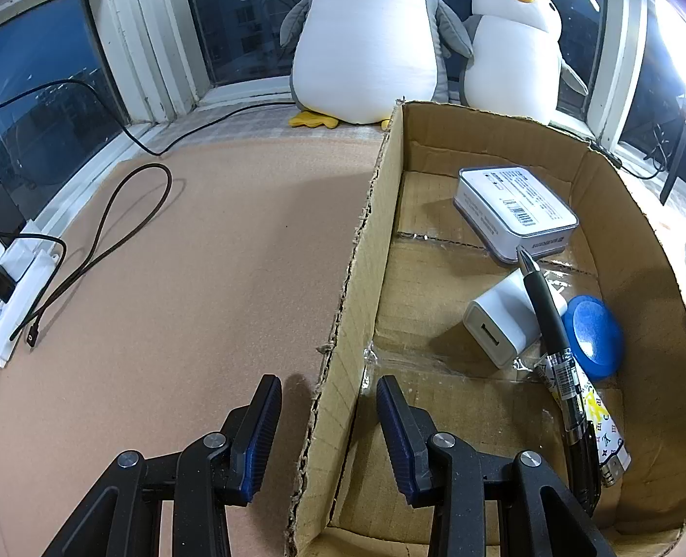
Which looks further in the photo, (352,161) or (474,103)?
(474,103)

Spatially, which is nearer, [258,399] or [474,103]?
[258,399]

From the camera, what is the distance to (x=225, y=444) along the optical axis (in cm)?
7.1

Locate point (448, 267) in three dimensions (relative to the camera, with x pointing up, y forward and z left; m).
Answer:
(0.007, 0.171, -0.062)

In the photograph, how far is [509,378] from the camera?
4.93 inches

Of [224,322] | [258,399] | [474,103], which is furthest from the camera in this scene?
[474,103]

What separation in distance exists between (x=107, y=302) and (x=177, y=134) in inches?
12.08

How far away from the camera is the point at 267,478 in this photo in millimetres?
110

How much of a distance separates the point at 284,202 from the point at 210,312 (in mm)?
101

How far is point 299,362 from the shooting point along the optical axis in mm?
144

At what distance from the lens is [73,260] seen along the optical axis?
0.212m

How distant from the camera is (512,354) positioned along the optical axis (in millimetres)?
118

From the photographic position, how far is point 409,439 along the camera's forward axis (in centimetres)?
7.9

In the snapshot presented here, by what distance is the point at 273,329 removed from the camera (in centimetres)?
15.7

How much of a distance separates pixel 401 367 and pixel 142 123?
0.542m

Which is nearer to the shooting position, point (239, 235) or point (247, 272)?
point (247, 272)

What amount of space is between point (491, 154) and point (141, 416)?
0.298m

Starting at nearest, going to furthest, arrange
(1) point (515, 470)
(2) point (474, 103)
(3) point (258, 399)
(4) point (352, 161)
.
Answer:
(1) point (515, 470)
(3) point (258, 399)
(4) point (352, 161)
(2) point (474, 103)

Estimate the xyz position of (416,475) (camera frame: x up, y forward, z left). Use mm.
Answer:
(-53, 68, -21)

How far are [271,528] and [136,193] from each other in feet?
1.083

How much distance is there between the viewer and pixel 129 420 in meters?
0.124

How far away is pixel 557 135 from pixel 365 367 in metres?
0.223

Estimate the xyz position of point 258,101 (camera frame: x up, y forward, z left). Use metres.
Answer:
(0.275, 0.393, 0.124)
